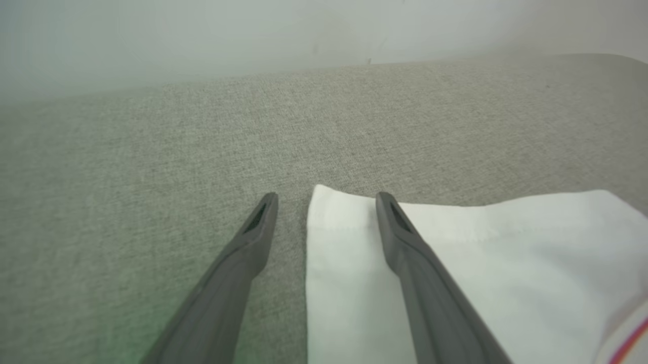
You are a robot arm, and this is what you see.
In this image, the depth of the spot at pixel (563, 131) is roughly 18.3 centimetres.
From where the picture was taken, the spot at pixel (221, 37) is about 25.8 centimetres away.
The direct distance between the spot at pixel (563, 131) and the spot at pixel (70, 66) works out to 44.0 centimetres.
